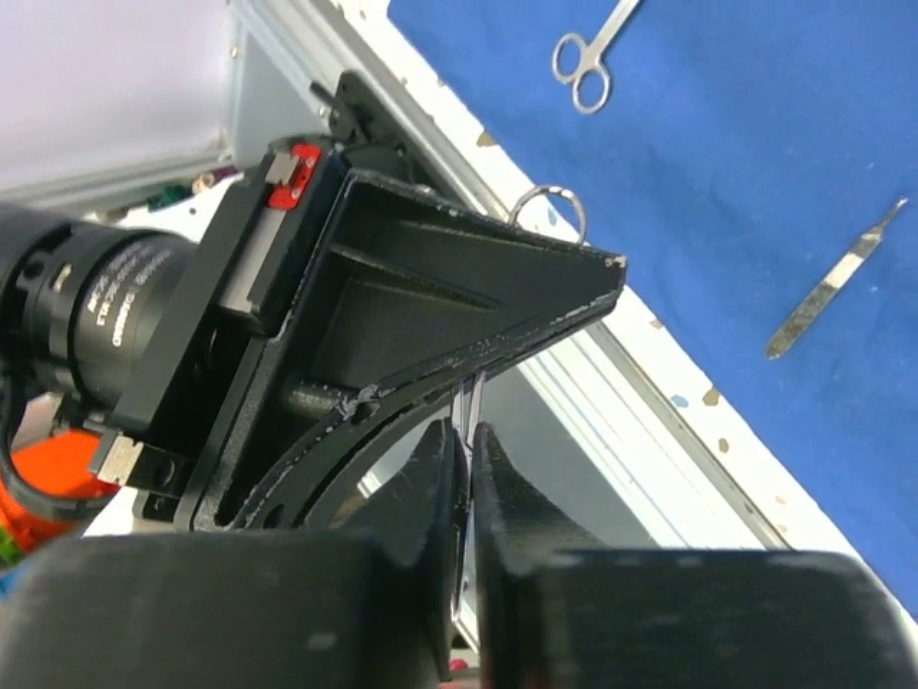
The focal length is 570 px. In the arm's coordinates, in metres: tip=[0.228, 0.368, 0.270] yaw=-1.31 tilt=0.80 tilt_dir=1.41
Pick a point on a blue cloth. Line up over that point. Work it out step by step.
Blue cloth: pixel (753, 137)
Spot straight below the gripper: (784, 204)
Error right in the image ≈ -0.024 m
Error up in the image ≈ 0.031 m
Image right, in the arm's axes = (cos(yaw), sin(yaw)) = (cos(-1.31), sin(-1.31)) = (0.258, -0.966)
Image up, in the arm's axes = (-sin(yaw), cos(yaw)) = (0.966, 0.258)
Move = error right · image right + error up · image up = -0.024 · (0.258, -0.966) + 0.031 · (0.966, 0.258) = (0.024, 0.031) m
Goal = tip + move = (0.228, 0.368) + (0.024, 0.031) = (0.252, 0.399) m
Length of the move = √(0.024² + 0.031²) = 0.039 m
Lined up already (within 0.02 m)? 0.039 ≥ 0.02, so no
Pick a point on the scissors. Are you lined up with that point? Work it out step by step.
Scissors: pixel (588, 50)
Spot straight below the gripper: (784, 204)
Error right in the image ≈ -0.134 m
Error up in the image ≈ 0.066 m
Image right, in the arm's axes = (cos(yaw), sin(yaw)) = (cos(-1.31), sin(-1.31)) = (0.258, -0.966)
Image up, in the arm's axes = (-sin(yaw), cos(yaw)) = (0.966, 0.258)
Move = error right · image right + error up · image up = -0.134 · (0.258, -0.966) + 0.066 · (0.966, 0.258) = (0.029, 0.146) m
Goal = tip + move = (0.228, 0.368) + (0.029, 0.146) = (0.257, 0.514) m
Length of the move = √(0.029² + 0.146²) = 0.149 m
Lined up (within 0.02 m)? 0.149 ≥ 0.02, so no
